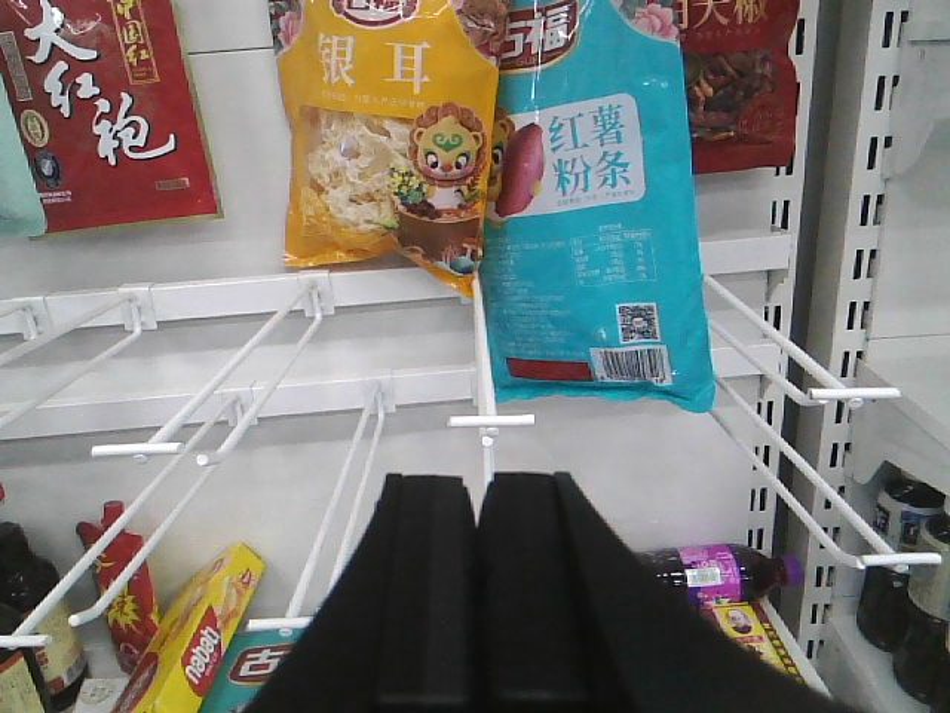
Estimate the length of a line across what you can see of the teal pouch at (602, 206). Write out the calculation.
Physical size ≈ 14.9 cm
Endpoints: (486, 218), (694, 197)
Apparent size = sqrt((694 - 486)^2 + (218 - 197)^2) = 209 px
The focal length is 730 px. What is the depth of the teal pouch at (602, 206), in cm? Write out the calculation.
Distance from the camera = focal length * physical size / apparent size = 730 * 14.9 / 209 = 52.0 cm
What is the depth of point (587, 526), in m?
0.10
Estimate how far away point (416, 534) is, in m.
0.10
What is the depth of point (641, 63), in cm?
46.9
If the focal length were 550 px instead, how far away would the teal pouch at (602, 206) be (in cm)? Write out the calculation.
Distance from the camera = focal length * physical size / apparent size = 550 * 14.9 / 209 = 39.2 cm
